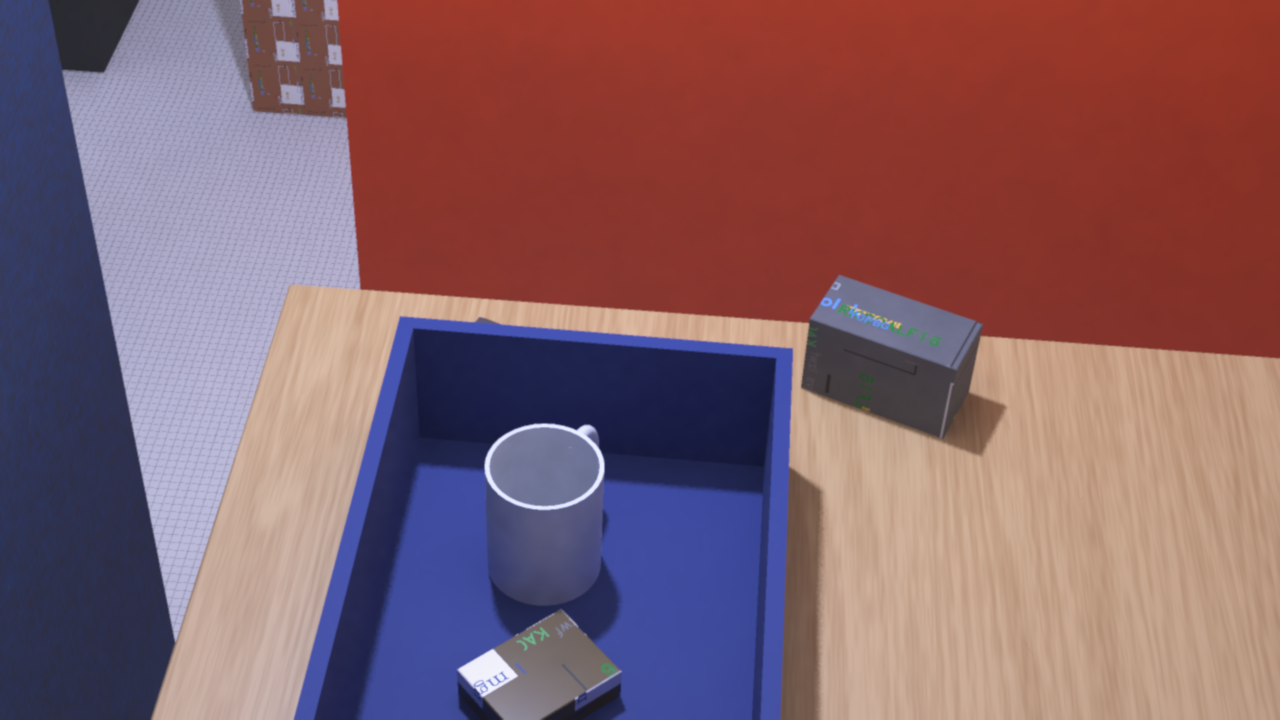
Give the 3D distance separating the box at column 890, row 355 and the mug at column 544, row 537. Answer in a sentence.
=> A straight line from the box at column 890, row 355 to the mug at column 544, row 537 would be 1.1 ft long.
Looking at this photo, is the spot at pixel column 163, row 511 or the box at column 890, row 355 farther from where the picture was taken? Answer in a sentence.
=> Seen from the camera, of the spot at pixel column 163, row 511 and the box at column 890, row 355 the further one is the spot at pixel column 163, row 511.
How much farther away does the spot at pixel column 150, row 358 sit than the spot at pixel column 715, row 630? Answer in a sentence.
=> The front-to-back separation from the spot at pixel column 715, row 630 back to the spot at pixel column 150, row 358 is 3.7 ft.
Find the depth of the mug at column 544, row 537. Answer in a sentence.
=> In this image, the depth of the mug at column 544, row 537 is roughly 4.5 ft.
